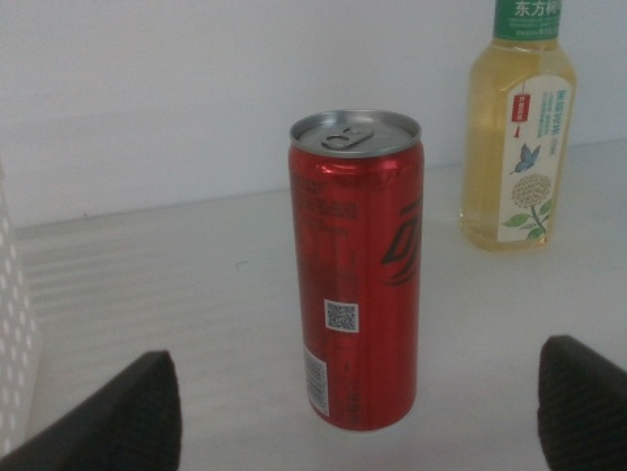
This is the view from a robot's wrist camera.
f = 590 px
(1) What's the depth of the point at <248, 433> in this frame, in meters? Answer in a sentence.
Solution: Along the camera's viewing axis, the point at <248, 433> is 0.297 m out.
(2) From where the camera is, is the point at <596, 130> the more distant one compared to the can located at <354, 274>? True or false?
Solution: True
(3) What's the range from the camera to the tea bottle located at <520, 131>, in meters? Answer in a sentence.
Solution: In camera coordinates, the tea bottle located at <520, 131> has a depth of 0.381 m.
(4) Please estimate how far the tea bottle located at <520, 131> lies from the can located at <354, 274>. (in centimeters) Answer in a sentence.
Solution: The actual distance between the tea bottle located at <520, 131> and the can located at <354, 274> is close to 20.8 cm.
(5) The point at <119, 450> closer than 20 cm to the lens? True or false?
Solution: True
